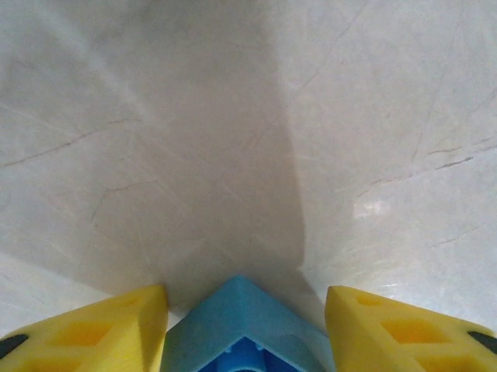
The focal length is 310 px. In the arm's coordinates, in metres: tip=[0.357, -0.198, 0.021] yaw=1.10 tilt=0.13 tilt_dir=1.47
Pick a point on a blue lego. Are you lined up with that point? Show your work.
Blue lego: at (241, 326)
Going straight down, the gripper lands at: (246, 302)
Error right in the image ≈ -0.004 m
Error up in the image ≈ 0.009 m, after correcting for the viewing angle (in raw pixels, the point is below the landing spot)
Image right, in the arm's axes = (cos(yaw), sin(yaw)) = (cos(1.10), sin(1.10)) = (0.454, 0.891)
Image up, in the arm's axes = (-sin(yaw), cos(yaw)) = (-0.891, 0.454)
Move = error right × image right + error up × image up = -0.004 × (0.454, 0.891) + 0.009 × (-0.891, 0.454) = (-0.010, 0.001) m
Target = tip + move = (0.357, -0.198) + (-0.010, 0.001) = (0.347, -0.197) m
Length of the move = √((-0.010)² + 0.001²) = 0.010 m
Lined up (within 0.02 m)? 0.010 < 0.02, so yes
